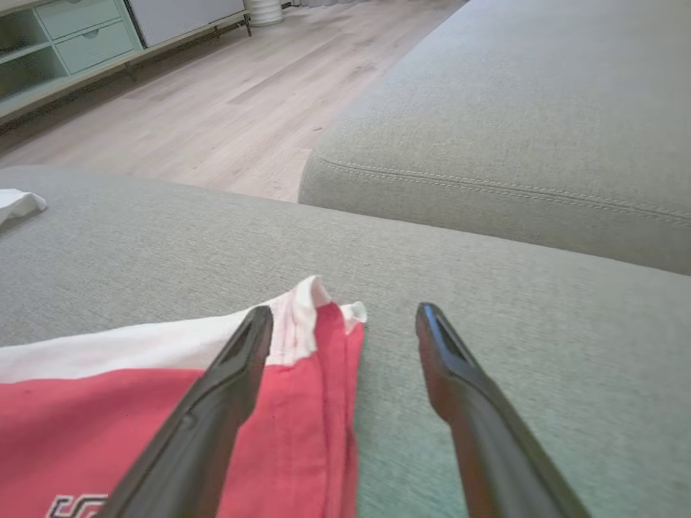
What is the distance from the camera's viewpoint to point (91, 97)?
2.031 metres

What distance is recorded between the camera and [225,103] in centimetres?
164.3

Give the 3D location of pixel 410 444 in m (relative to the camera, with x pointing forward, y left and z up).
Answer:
(0.132, -0.025, -0.072)

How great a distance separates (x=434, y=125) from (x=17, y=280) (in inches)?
15.89

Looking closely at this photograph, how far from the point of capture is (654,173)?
31.1 centimetres

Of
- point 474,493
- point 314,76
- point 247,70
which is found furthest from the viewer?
point 247,70

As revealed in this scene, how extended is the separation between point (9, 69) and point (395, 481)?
2.387m

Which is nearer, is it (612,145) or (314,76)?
(612,145)

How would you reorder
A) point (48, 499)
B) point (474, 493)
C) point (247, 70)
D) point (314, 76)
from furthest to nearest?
point (247, 70), point (314, 76), point (48, 499), point (474, 493)

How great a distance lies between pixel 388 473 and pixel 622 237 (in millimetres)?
309

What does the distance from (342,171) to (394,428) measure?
0.326 metres

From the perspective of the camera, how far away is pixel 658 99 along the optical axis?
388mm

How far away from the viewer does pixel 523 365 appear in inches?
6.13

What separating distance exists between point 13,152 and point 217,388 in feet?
6.962

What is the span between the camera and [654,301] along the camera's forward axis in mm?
186

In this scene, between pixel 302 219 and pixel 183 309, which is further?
pixel 302 219

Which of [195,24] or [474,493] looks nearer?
[474,493]

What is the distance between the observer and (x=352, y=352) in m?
0.146

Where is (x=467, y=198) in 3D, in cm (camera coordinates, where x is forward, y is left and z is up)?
(36.0, -12.1, 6.0)

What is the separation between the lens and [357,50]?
6.745 ft

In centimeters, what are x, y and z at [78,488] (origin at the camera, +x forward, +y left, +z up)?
(11.5, 9.5, -8.1)

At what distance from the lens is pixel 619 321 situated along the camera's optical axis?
175mm

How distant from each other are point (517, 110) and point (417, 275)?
29.2 centimetres
